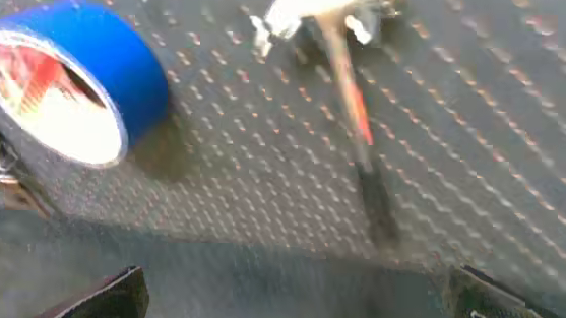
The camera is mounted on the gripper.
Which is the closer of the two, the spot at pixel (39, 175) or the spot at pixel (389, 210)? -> The spot at pixel (389, 210) is the nearer one.
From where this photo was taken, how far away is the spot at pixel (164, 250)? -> About 14.5 in.
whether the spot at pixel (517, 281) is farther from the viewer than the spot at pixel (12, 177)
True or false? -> false
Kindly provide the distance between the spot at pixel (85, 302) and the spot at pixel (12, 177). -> It comes to 15.4 in.
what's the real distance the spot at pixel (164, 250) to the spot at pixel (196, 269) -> Straight line: 2.0 in.
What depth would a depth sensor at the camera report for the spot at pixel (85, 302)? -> 2.9 in.
